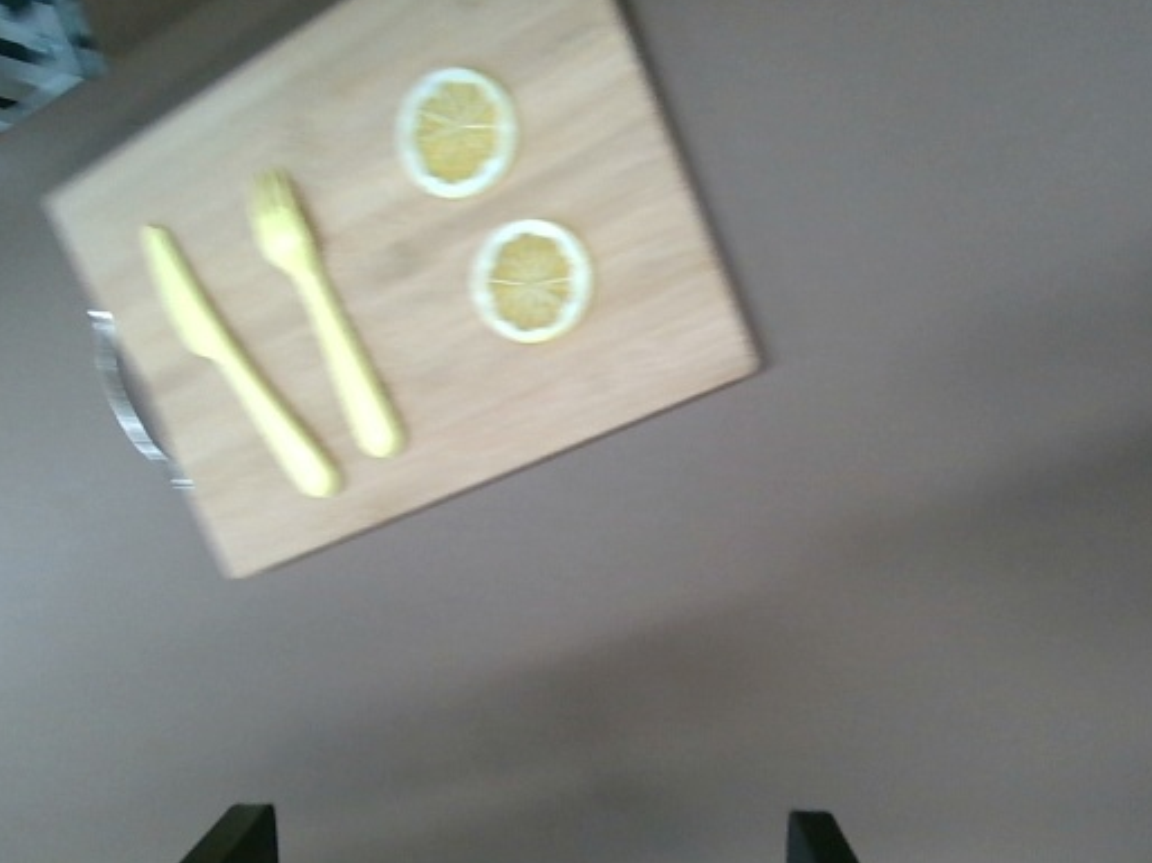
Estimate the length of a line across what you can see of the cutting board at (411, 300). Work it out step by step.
Real size ≈ 24.3 cm
Opposite edges: (301, 30), (485, 480)
Apparent size = sqrt((485 - 301)^2 + (480 - 30)^2) = 486 px
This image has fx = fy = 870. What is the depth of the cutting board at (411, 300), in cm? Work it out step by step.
Depth = focal length * real size / apparent size = 870 * 24.3 / 486 = 43.5 cm
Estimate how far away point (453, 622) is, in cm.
50.5
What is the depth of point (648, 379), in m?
0.430
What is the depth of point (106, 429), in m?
0.528
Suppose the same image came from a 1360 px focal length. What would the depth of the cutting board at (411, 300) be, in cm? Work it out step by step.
Depth = focal length * real size / apparent size = 1360 * 24.3 / 486 = 68.0 cm
